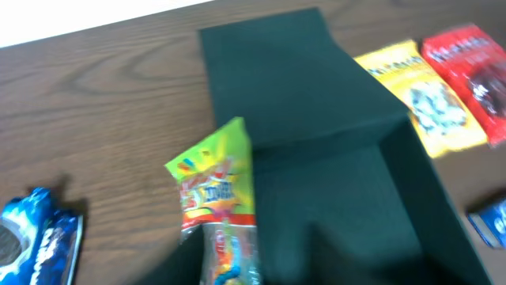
sideways move to the yellow snack packet at pixel <451, 131> ... 0.24 m right
L/R of the blue cookie packet at pixel <41, 228> w.r.t. gripper ... Left
the blue cookie packet at pixel <41, 228> distance along gripper axis ... 0.13 m
the yellow snack packet at pixel <451, 131> ahead of fingertips along the tool axis ... 0.22 m
